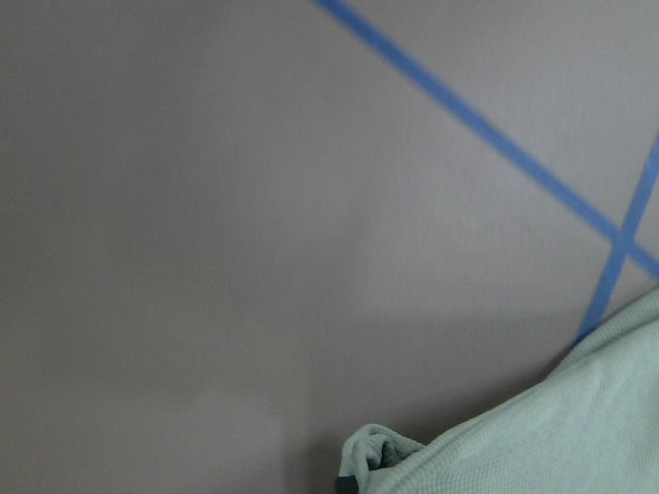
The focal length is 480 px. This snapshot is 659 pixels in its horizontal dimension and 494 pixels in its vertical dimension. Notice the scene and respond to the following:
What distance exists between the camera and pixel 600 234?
25.3cm

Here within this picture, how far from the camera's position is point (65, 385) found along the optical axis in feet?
0.589

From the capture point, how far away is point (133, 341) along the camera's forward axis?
18.8 centimetres

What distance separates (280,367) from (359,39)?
0.159 meters

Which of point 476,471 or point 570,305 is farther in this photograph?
point 570,305

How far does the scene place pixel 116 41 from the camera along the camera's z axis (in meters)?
0.202

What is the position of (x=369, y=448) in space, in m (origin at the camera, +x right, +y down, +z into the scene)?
(0.015, 0.078, 0.187)

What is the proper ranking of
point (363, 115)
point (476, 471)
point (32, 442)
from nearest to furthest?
point (32, 442)
point (476, 471)
point (363, 115)

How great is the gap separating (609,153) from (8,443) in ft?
1.013

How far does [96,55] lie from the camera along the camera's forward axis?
0.199 meters

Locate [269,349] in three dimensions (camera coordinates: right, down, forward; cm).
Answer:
(-2.6, 4.2, 20.1)

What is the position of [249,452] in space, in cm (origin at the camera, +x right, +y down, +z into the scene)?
(-3.2, 8.2, 19.4)

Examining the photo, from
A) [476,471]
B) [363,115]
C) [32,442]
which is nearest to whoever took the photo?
[32,442]

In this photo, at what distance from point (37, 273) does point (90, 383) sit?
4.7cm

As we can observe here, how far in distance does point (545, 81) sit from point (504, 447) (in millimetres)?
187

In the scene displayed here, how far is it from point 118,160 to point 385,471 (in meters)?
0.163

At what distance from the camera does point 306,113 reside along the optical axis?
8.66 inches

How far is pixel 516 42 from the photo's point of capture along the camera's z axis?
255 millimetres

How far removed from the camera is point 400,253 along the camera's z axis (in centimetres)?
22.1

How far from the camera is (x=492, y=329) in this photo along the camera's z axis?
0.229 meters

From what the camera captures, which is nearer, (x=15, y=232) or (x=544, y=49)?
(x=15, y=232)

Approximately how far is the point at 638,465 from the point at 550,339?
0.078 meters

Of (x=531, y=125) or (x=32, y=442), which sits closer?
(x=32, y=442)
